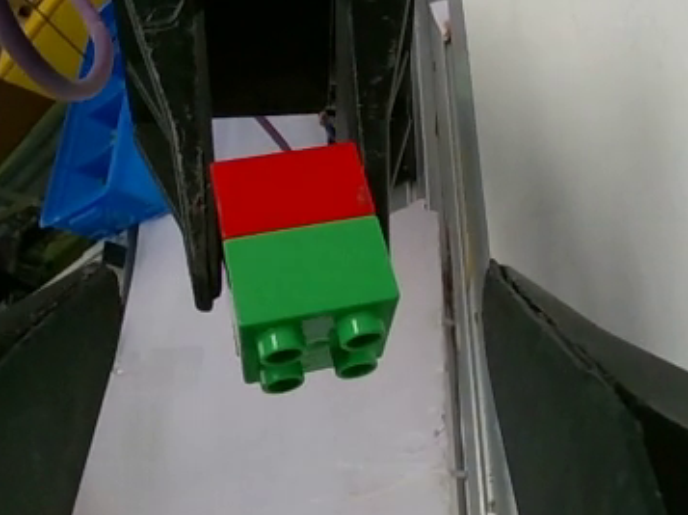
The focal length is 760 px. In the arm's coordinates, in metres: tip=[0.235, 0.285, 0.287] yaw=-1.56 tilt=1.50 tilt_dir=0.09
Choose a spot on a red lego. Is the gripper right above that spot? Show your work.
Red lego: at (270, 191)
Spot straight below the gripper: (302, 276)
Offset right in the image ≈ -0.002 m
Offset up in the image ≈ 0.017 m
Image right, in the arm's axes = (cos(yaw), sin(yaw)) = (cos(-1.56), sin(-1.56)) = (0.011, -1.000)
Image up, in the arm's axes = (-sin(yaw), cos(yaw)) = (1.000, 0.011)
Move = offset right * image right + offset up * image up = -0.002 * (0.011, -1.000) + 0.017 * (1.000, 0.011) = (0.017, 0.002) m
New position = tip + move = (0.235, 0.285) + (0.017, 0.002) = (0.252, 0.287) m
Length of the move = sqrt(0.017^2 + 0.002^2) = 0.017 m
Lined up (within 0.02 m)? 0.017 < 0.02, so yes
